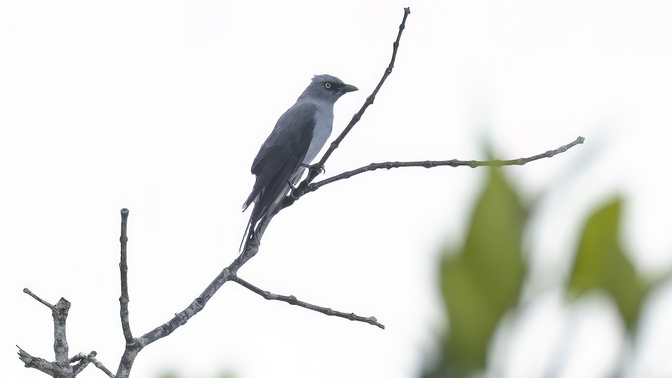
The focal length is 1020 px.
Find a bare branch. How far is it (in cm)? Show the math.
Pixel: (442, 163)
Edge pixels: (299, 193), (583, 140)
Span in pixels = √((583 − 299)² + (193 − 140)²) = 289 px
Physical span ≈ 37.1 cm
Depth = focal length × physical span ÷ span in pixels = 1020 × 37.1 ÷ 289 = 130.9 cm
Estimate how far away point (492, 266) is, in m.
0.720
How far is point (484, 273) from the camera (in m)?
0.721
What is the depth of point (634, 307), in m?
0.723
